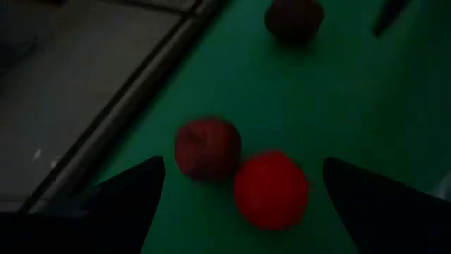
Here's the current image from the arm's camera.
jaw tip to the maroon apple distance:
95 millimeters
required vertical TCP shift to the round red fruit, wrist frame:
down 53 millimeters
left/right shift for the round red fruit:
right 25 millimeters
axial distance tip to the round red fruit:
59 millimeters
